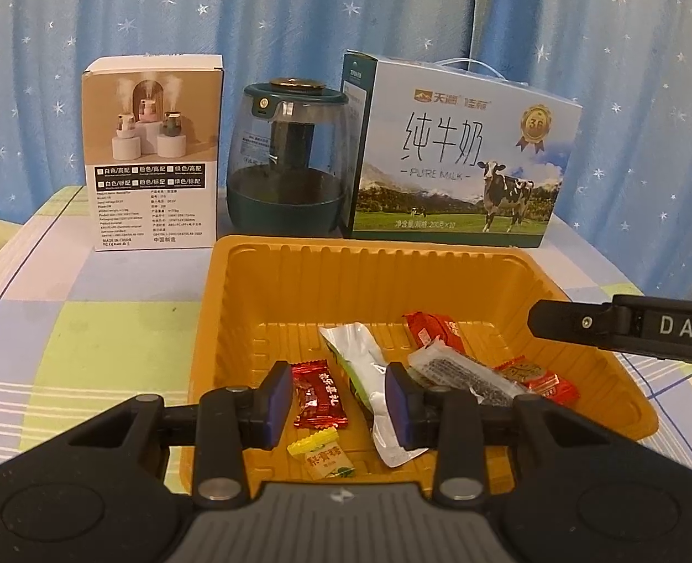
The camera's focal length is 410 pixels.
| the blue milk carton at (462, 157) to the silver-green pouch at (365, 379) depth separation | 158 mm |
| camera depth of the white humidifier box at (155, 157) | 338 mm |
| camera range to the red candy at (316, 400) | 251 mm |
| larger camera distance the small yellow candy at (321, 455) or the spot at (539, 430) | the small yellow candy at (321, 455) |
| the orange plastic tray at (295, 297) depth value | 320 mm |
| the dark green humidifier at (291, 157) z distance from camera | 377 mm |
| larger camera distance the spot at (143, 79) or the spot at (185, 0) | the spot at (185, 0) |
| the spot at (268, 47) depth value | 578 mm |
